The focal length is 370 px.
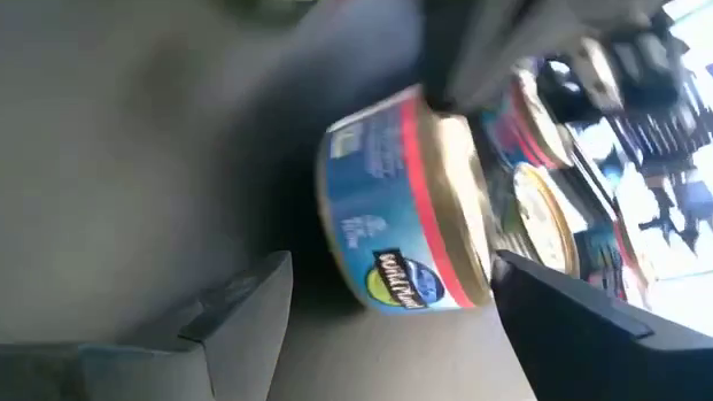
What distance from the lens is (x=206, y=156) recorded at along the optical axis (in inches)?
5.03

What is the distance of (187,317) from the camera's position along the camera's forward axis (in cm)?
6.6

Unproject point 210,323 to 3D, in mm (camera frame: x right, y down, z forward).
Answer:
(-25, 21, 64)

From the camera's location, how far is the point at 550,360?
7.8 centimetres

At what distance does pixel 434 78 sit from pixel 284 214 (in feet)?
0.24

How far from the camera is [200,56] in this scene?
14.2cm

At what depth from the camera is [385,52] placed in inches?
9.74

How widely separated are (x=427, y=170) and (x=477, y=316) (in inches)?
5.33

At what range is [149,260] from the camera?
10.4 cm

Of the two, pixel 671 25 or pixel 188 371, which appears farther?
pixel 671 25

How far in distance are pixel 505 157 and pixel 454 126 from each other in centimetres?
22.1

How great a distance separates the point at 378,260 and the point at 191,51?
0.10m

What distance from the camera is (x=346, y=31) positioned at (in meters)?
0.22

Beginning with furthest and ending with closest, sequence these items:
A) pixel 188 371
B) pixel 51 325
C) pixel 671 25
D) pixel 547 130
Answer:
pixel 547 130 → pixel 671 25 → pixel 51 325 → pixel 188 371

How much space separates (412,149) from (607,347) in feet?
0.21

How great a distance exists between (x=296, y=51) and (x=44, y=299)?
14.3 centimetres

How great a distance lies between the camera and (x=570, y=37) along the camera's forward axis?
12.3cm

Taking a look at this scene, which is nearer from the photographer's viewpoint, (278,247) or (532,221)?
(278,247)

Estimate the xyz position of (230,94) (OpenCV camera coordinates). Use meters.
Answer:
(-0.049, -0.041, 0.144)

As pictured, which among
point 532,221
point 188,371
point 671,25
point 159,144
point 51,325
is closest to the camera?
point 188,371

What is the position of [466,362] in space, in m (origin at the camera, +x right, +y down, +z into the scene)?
(0.056, 0.082, 0.186)

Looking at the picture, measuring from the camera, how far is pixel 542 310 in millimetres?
80

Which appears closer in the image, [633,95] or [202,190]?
[202,190]
